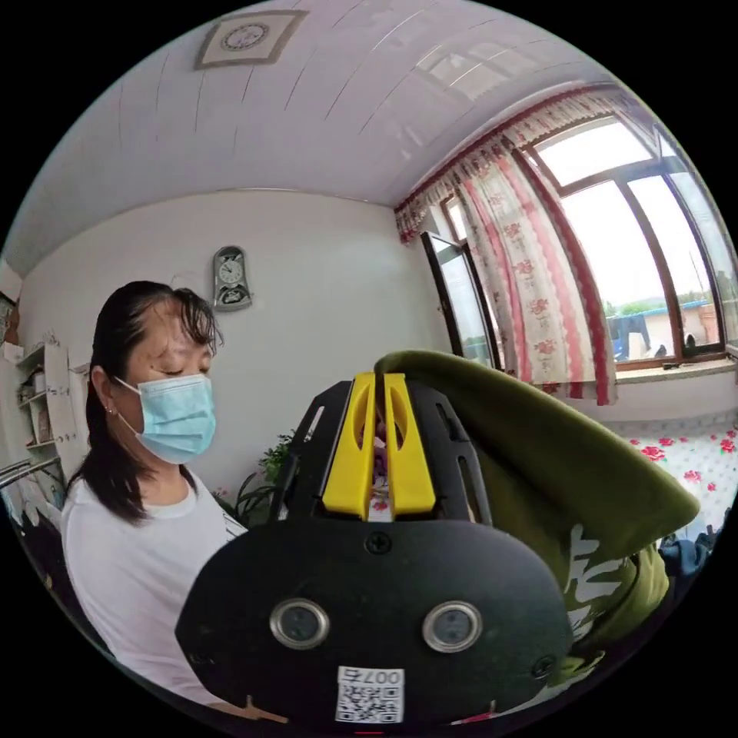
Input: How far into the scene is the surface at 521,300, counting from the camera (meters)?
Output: 1.567m
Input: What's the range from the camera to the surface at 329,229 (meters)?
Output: 2.036m
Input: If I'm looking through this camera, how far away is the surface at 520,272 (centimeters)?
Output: 149.4cm
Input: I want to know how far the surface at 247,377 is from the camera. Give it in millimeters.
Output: 1620mm
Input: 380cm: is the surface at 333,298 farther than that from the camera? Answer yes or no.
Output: no
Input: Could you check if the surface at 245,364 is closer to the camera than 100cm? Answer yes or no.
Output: no
